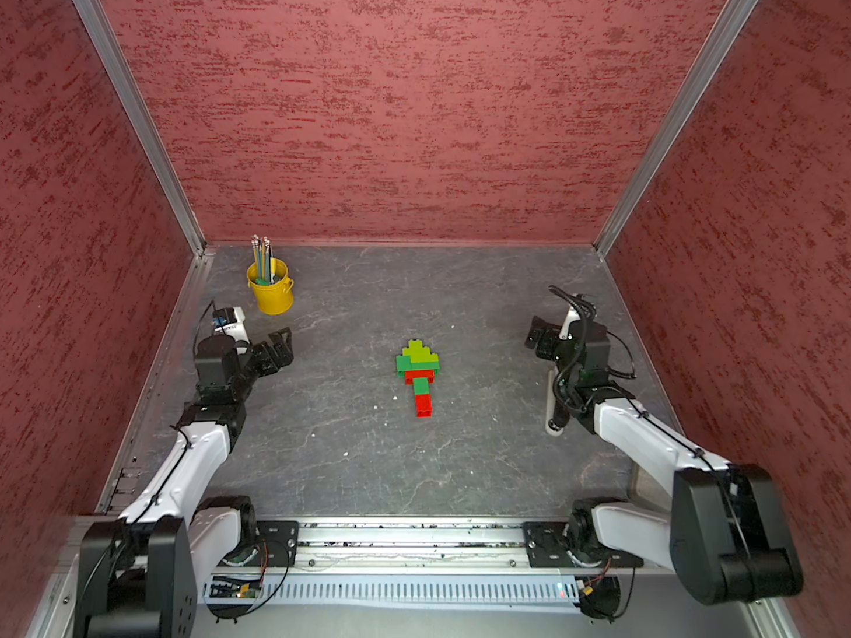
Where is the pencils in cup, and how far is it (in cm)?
(263, 259), 100.3 cm
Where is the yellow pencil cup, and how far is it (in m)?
(275, 291), 1.014 m
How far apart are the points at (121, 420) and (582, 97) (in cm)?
121.9
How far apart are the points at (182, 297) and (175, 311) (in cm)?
4.8
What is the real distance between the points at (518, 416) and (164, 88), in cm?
104.6
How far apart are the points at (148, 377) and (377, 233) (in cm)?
69.9
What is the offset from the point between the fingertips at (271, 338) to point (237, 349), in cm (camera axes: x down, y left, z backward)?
-0.5, 0.8, 18.3
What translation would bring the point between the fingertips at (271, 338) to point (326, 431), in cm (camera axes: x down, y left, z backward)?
19.8, -11.1, -1.9
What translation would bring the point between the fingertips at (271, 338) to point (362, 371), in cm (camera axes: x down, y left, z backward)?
9.1, -18.3, -10.8
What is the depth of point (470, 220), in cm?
118.8
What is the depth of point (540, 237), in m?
1.246
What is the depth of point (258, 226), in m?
1.210
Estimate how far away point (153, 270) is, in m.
1.038
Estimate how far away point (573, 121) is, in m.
0.963
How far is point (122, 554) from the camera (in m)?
0.438
